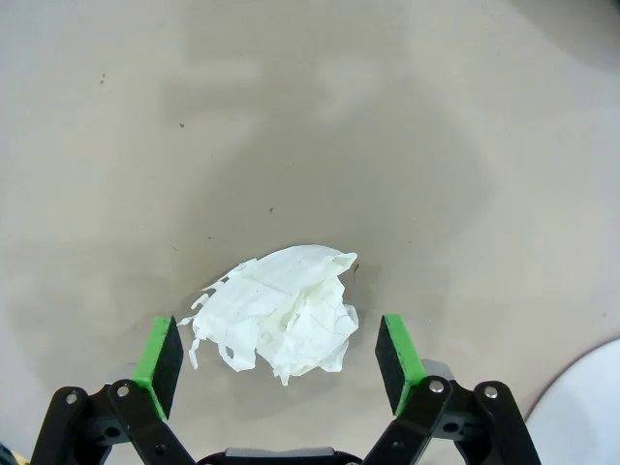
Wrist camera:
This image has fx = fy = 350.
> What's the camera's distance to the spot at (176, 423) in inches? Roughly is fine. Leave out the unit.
7
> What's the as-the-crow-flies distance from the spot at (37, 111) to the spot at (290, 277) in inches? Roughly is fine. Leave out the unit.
5
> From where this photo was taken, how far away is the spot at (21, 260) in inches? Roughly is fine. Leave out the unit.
5
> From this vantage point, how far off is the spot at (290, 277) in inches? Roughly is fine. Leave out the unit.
5
